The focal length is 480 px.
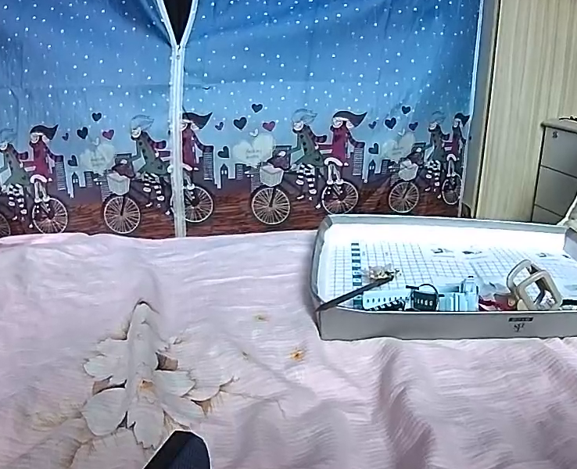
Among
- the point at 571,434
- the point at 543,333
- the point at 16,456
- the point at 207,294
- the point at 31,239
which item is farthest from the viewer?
the point at 31,239

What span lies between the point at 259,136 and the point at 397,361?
82.9cm

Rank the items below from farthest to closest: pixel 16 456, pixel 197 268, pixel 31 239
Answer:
1. pixel 31 239
2. pixel 197 268
3. pixel 16 456

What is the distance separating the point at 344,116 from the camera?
1.14m

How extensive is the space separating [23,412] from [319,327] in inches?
10.35

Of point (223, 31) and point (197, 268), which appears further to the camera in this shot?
point (223, 31)

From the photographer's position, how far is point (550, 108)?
1.29 meters

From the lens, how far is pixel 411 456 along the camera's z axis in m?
0.27

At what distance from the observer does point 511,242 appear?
0.62 meters

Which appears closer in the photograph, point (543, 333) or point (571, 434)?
point (571, 434)

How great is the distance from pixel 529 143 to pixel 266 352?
1256 millimetres

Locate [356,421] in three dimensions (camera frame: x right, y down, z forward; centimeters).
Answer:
(4.5, 13.0, 31.5)

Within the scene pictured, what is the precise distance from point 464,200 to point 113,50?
1057mm

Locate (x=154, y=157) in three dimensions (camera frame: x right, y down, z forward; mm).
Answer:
(-322, -185, 1102)

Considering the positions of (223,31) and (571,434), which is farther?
(223,31)

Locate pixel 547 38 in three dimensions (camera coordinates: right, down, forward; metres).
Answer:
(0.740, -0.628, 1.221)

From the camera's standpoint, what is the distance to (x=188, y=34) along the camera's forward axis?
105.3cm

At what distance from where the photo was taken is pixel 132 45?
3.357 feet

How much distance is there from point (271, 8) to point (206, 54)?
18.9cm

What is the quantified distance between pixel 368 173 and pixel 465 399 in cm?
92.6

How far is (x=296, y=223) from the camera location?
3.995ft

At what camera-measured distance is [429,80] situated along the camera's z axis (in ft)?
3.81

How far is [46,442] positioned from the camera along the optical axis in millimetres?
263
